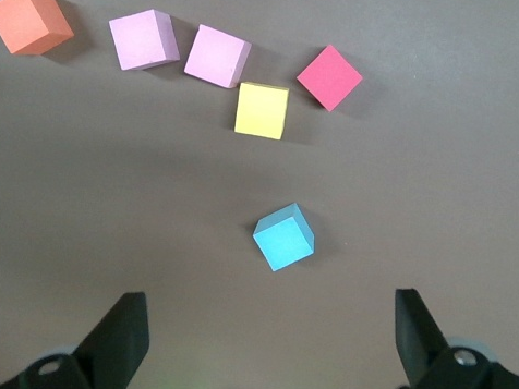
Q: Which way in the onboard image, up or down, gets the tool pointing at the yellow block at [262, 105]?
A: up
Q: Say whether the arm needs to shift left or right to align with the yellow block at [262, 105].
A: left
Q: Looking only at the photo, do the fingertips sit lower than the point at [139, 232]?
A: yes
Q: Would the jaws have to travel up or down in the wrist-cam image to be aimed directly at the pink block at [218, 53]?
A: up
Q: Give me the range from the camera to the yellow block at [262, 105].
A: 532 mm
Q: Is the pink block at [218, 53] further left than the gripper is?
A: yes
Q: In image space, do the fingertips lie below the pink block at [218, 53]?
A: yes
